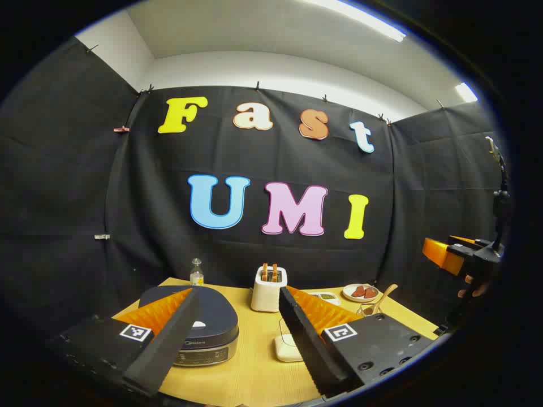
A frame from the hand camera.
Locate the white toaster with one point.
(268, 291)
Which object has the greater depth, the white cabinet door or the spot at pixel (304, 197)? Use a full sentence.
I can't see the white cabinet door here.
Where in the image do you see the small bottle, and how far from the camera (in mm)?
(197, 273), 710 mm
Give the pixel coordinates of the dark rice cooker.
(211, 328)
